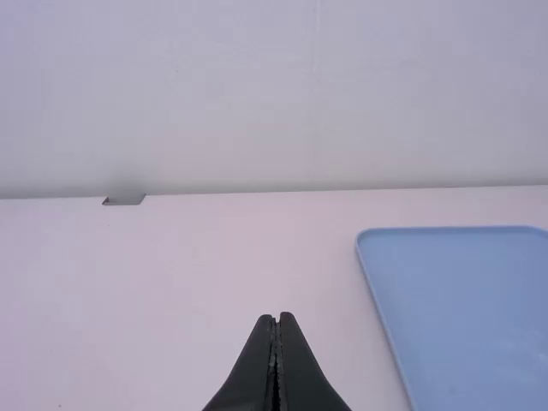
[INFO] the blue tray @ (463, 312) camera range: 343 mm
